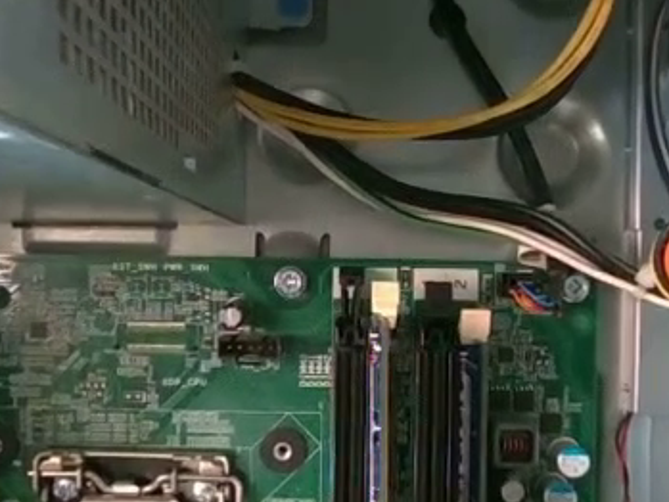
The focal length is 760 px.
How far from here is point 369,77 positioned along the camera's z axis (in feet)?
0.676

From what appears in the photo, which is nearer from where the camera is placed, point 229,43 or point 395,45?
point 229,43

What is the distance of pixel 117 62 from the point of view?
93mm

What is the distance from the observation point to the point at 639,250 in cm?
19.8

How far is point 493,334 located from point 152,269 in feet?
0.292

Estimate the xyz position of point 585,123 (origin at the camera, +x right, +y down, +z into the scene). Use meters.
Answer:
(0.067, -0.034, 0.205)

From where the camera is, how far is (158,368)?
0.638 ft

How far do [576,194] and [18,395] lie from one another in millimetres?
156

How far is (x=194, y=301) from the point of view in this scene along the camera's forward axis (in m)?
0.195

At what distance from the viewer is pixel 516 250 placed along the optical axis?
0.195 metres

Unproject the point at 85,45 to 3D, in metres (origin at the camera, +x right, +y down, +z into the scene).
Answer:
(-0.026, -0.022, 0.081)

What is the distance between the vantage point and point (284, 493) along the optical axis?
0.631 feet

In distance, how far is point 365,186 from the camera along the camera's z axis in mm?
188

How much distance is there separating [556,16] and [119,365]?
5.82 inches

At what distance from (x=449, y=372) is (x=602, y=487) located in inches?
2.29

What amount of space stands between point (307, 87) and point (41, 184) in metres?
0.104

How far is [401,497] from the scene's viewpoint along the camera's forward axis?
185 mm

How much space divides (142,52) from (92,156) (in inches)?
0.99

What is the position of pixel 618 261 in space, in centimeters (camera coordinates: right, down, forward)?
(6.9, 0.3, 18.4)

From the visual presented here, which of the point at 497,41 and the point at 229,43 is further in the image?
the point at 497,41
